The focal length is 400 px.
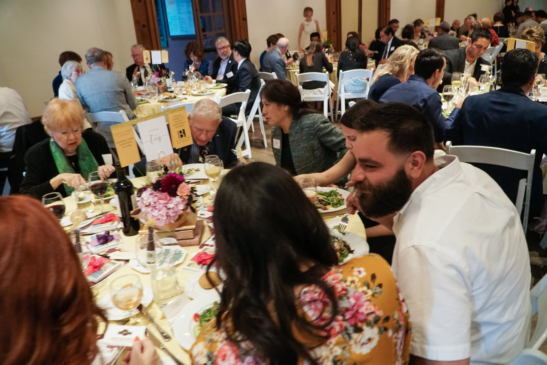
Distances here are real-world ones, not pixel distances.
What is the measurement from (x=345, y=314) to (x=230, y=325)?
0.82ft

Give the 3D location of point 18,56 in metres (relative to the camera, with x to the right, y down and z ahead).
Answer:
(-4.15, -2.05, 6.55)

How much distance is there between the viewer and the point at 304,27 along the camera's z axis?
9766 millimetres

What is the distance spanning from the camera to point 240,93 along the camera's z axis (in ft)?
15.0

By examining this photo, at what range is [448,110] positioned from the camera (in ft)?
12.8

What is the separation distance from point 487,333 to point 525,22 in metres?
9.33

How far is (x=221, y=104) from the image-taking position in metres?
4.39

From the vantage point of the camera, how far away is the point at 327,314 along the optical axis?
836 millimetres

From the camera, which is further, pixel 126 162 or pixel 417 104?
pixel 417 104

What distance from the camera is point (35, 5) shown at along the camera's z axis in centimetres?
653

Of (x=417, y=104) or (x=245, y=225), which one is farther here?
(x=417, y=104)

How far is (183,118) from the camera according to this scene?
2438 mm

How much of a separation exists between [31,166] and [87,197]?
651 mm

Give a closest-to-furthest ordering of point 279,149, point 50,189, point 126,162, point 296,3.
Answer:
point 126,162
point 50,189
point 279,149
point 296,3

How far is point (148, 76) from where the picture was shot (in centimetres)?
631

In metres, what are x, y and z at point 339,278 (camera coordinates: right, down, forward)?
(0.15, 0.21, 0.89)

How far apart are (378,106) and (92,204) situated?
1.61 metres

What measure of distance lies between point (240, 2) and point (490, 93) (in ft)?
23.3

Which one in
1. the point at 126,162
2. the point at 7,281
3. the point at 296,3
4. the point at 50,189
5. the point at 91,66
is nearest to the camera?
the point at 7,281

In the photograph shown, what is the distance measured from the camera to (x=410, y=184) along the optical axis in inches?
50.0

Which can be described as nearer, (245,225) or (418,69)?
(245,225)

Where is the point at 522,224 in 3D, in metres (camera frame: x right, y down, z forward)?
(1.77, 0.30, 2.86)

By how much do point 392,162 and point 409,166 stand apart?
0.18ft
